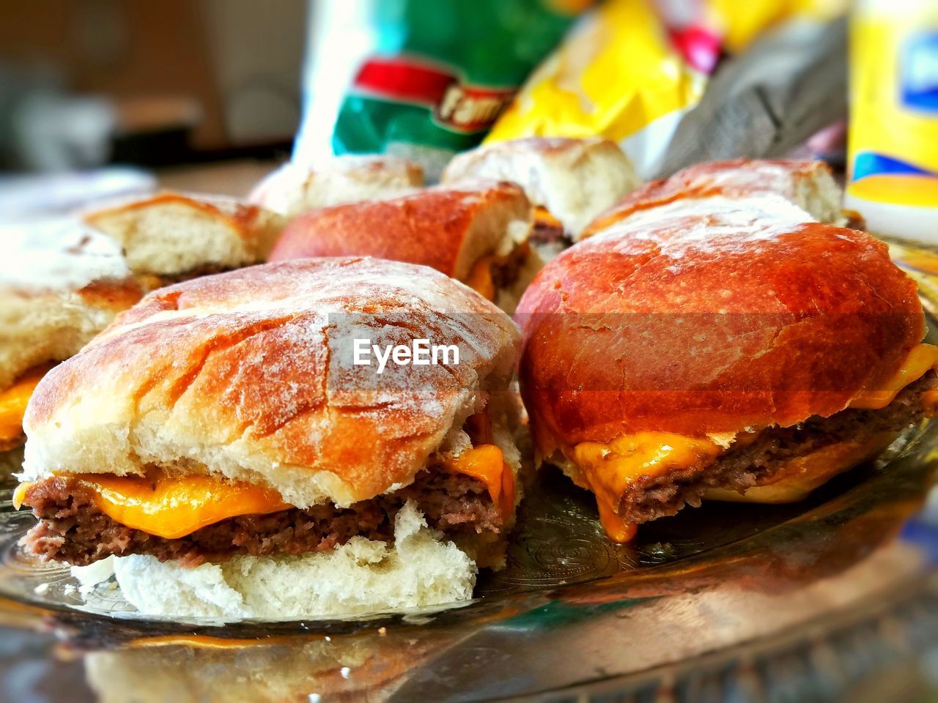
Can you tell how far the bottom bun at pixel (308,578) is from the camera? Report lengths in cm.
16
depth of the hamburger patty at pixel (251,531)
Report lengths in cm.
16
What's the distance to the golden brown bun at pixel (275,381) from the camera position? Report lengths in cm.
15
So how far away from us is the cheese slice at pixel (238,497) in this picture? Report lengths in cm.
15
